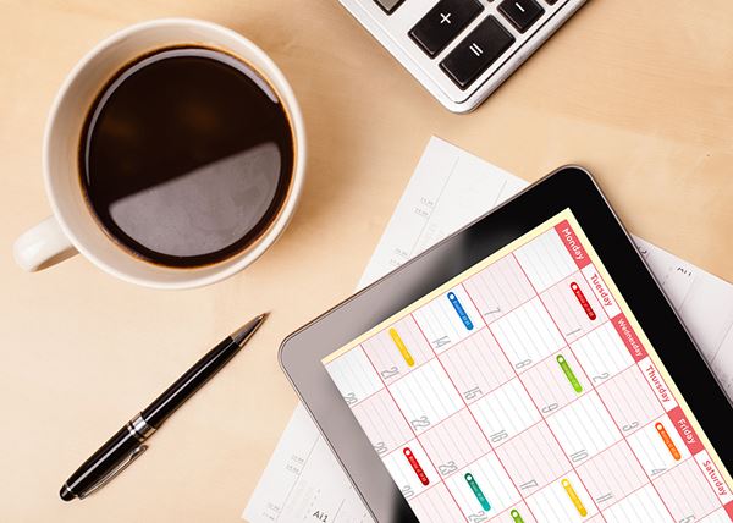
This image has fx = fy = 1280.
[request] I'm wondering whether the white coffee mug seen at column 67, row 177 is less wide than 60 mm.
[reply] no
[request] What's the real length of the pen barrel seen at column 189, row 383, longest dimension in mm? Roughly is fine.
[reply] 54
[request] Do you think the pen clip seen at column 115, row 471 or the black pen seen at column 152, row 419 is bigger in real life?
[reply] black pen
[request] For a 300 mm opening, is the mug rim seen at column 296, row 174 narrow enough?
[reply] yes
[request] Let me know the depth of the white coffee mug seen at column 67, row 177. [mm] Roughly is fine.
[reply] 540
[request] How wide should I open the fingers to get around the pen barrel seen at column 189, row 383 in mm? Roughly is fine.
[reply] 9
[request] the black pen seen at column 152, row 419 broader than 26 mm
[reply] no
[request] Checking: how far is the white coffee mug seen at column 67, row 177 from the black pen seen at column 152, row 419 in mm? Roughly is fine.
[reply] 123
